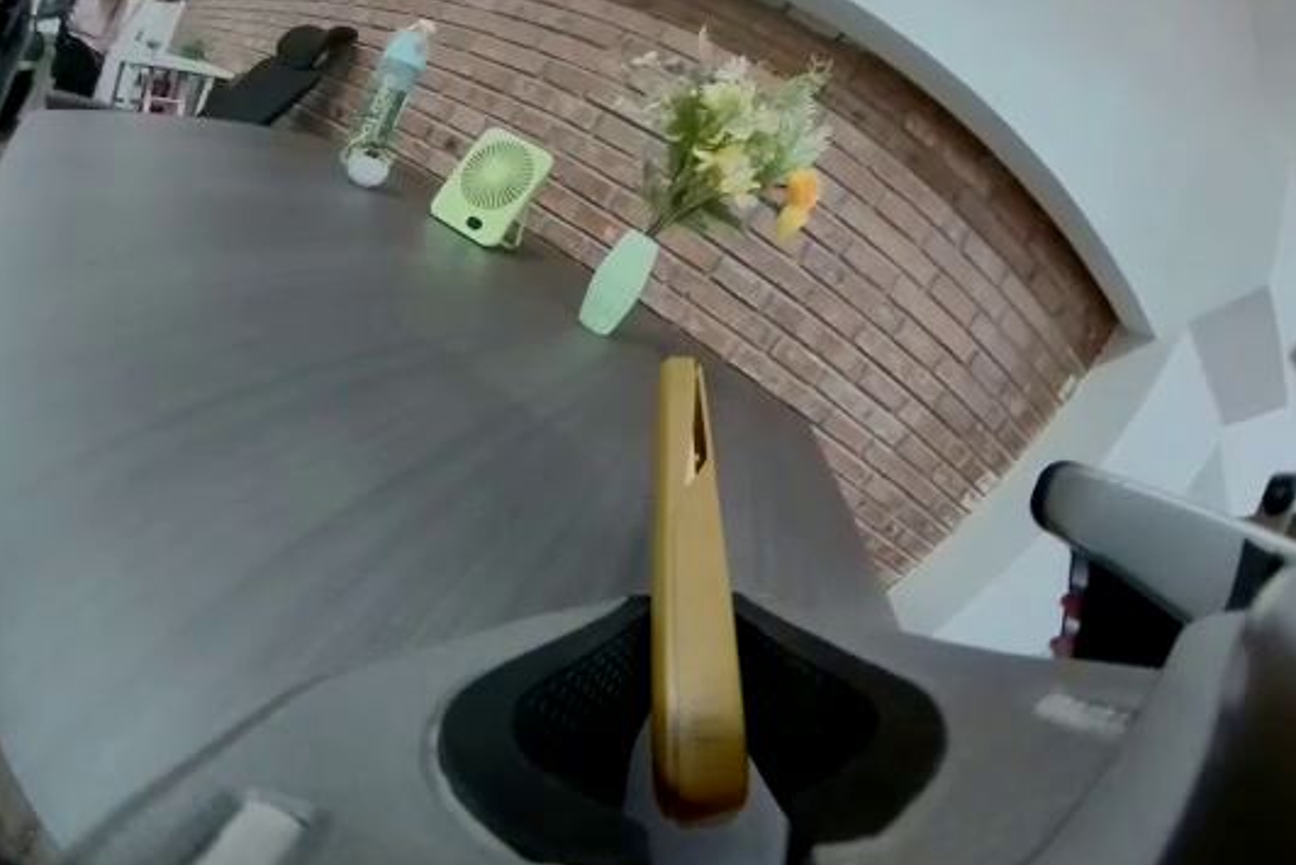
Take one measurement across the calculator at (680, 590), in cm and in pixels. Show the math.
Physical size ~ 2.2 cm
Endpoints: (651, 590), (732, 590)
Size in pixels = 732 - 651 = 81 px
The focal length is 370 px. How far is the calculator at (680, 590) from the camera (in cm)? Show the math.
Depth = focal length * physical size / size in pixels = 370 * 2.2 / 81 = 10.0 cm
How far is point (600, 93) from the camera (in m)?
0.595
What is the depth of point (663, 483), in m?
0.111
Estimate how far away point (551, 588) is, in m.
0.144
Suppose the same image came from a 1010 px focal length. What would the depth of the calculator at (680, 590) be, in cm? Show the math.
Depth = focal length * physical size / size in pixels = 1010 * 2.2 / 81 = 27.4 cm
